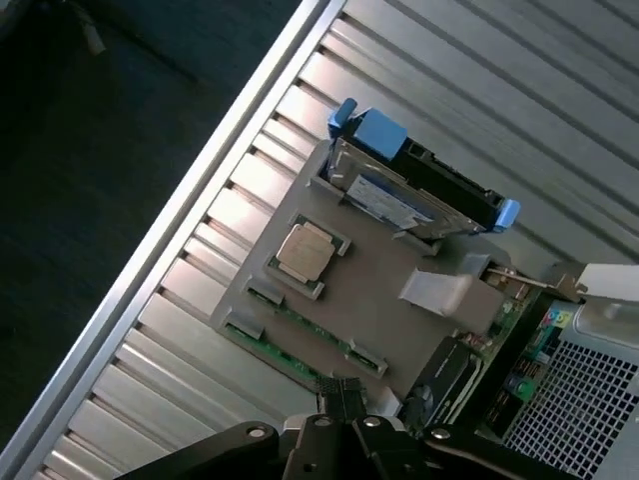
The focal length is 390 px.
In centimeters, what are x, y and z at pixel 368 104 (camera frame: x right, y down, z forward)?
(4.9, -13.7, 38.3)

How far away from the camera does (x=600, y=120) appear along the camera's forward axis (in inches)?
15.38

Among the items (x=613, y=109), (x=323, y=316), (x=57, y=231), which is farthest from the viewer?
(x=57, y=231)

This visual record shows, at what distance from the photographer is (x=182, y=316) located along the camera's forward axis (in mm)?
372

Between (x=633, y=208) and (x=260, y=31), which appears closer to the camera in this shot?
(x=633, y=208)

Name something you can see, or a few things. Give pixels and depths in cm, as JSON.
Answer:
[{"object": "tray", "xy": [368, 289], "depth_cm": 37.0}, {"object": "ram", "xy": [286, 354], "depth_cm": 35.8}]

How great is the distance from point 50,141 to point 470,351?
1.376 meters

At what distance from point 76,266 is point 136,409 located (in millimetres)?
1007

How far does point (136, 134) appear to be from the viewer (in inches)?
47.97

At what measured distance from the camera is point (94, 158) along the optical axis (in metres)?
1.212

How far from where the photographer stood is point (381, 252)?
0.371 metres

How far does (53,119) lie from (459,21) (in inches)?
50.65

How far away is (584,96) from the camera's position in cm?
39.1

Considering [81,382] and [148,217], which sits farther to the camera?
[148,217]

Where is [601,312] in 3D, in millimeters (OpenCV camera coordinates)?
(222, 53, 306)

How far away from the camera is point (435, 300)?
0.928 feet

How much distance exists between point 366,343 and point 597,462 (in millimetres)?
185

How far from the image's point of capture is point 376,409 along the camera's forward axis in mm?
363
